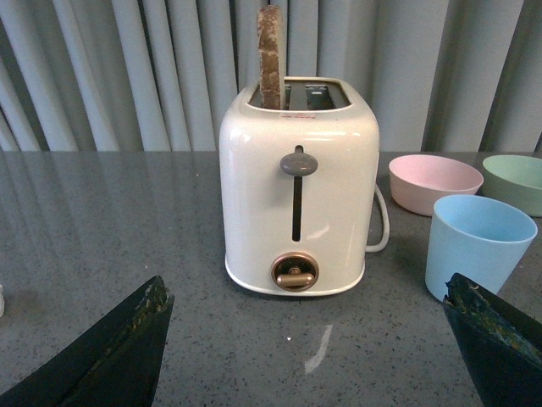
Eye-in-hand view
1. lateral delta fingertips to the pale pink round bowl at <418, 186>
Right: 0.169 m
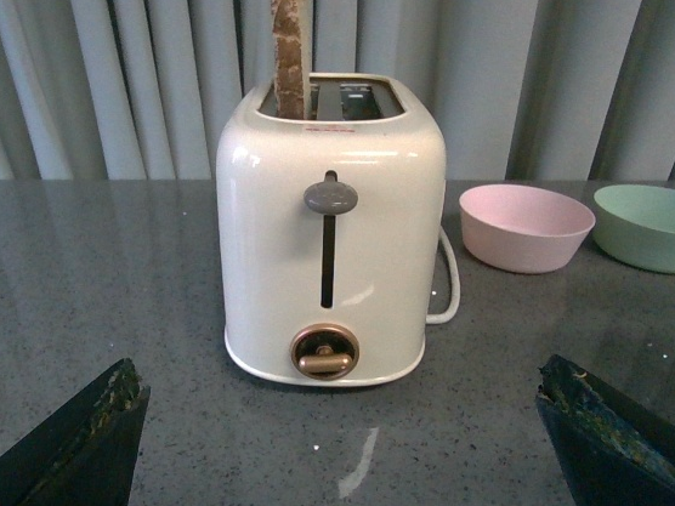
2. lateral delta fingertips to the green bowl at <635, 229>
Right: 0.293 m
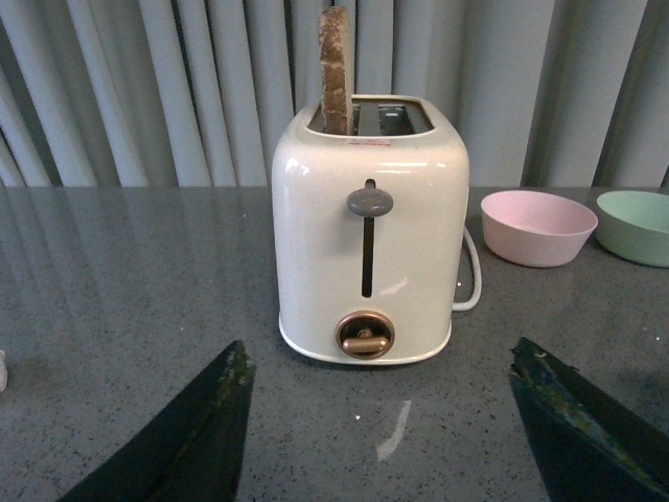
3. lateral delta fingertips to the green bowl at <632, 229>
Right: 0.293 m
